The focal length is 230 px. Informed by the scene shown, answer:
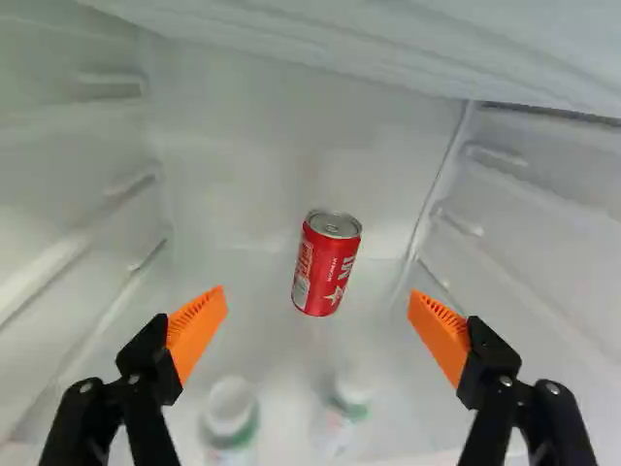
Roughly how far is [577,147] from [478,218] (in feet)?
0.362

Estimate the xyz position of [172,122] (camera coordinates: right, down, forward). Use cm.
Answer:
(-16.7, -13.5, 25.6)

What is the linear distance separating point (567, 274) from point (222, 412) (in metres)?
0.311

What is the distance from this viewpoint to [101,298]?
198mm

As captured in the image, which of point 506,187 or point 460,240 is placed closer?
point 506,187

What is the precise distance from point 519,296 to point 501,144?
171mm

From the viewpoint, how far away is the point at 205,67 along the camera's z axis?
238 mm

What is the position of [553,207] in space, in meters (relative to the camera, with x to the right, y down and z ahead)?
(0.211, -0.033, 0.205)

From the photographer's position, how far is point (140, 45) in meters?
0.214

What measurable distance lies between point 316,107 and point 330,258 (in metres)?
0.186

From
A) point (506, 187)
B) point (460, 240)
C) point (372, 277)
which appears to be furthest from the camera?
point (372, 277)

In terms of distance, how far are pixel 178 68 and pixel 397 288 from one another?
43.2cm

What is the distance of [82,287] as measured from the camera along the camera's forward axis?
176 mm

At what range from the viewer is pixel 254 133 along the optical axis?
0.277m

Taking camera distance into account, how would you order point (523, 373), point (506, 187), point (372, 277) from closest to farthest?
1. point (523, 373)
2. point (506, 187)
3. point (372, 277)

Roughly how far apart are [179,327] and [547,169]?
328 millimetres

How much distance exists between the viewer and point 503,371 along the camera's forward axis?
11.0cm

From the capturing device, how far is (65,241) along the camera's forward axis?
0.157 meters

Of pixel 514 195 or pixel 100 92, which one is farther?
pixel 514 195

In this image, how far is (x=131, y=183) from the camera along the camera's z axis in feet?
0.744

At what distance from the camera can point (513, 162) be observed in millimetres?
247

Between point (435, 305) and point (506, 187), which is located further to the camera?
point (506, 187)

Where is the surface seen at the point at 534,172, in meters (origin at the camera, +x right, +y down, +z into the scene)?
(0.212, -0.071, 0.226)
